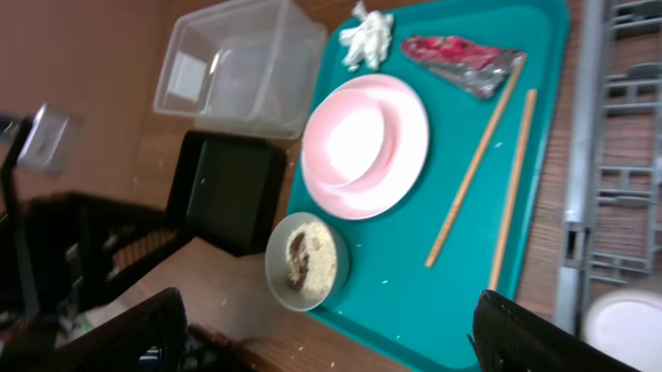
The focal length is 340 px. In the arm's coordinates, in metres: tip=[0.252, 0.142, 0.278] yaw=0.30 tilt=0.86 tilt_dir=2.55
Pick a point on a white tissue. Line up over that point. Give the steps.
White tissue: at (366, 37)
Spot straight below the gripper: (504, 270)
Error right in the image ≈ -0.131 m
Error up in the image ≈ 0.290 m
Image right, in the arm's axes = (cos(yaw), sin(yaw)) = (cos(0.30), sin(0.30)) = (0.955, 0.296)
Image up, in the arm's axes = (-sin(yaw), cos(yaw)) = (-0.296, 0.955)
Move = error right × image right + error up × image up = -0.131 × (0.955, 0.296) + 0.290 × (-0.296, 0.955) = (-0.211, 0.238) m
Goal = tip + move = (0.252, 0.142) + (-0.211, 0.238) = (0.041, 0.380) m
Distance to move = √((-0.211)² + 0.238²) = 0.318 m
Lined up before moving (within 0.02 m)? 0.318 ≥ 0.02, so no
